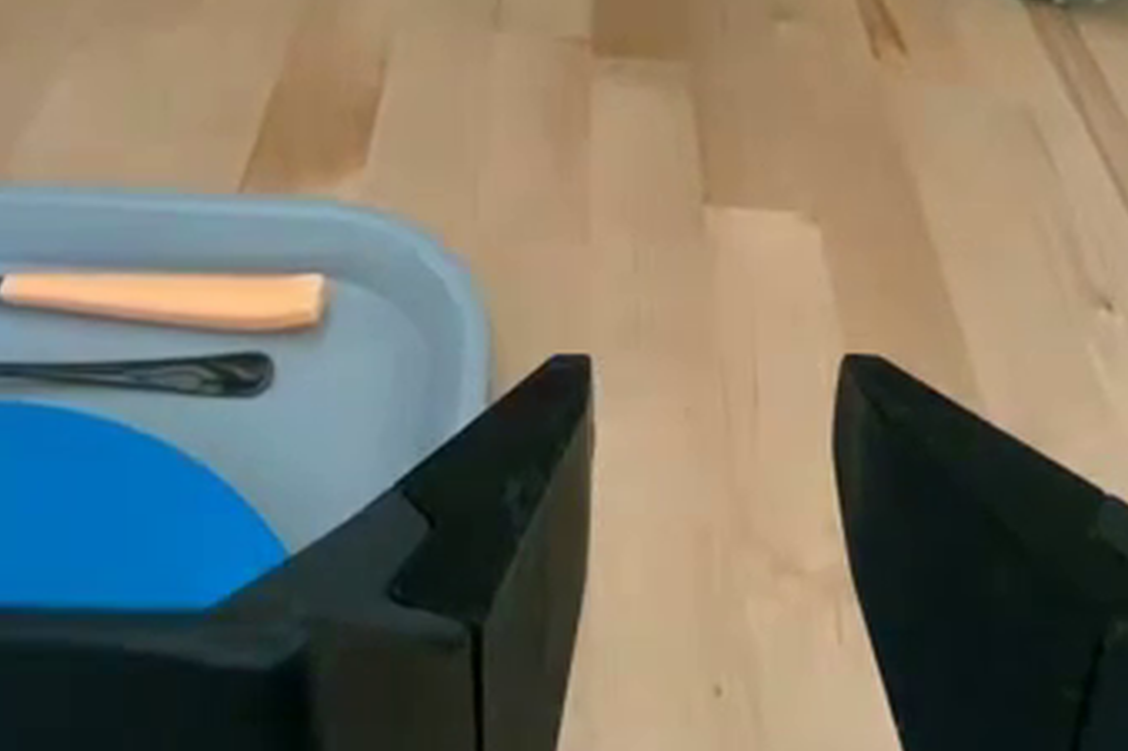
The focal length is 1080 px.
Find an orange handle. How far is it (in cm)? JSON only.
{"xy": [198, 302], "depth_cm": 38.0}
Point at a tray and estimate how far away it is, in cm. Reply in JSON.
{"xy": [378, 392], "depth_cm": 37.4}
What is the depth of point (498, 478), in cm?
7.7
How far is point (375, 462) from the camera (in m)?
0.35
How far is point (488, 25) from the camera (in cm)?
54.2
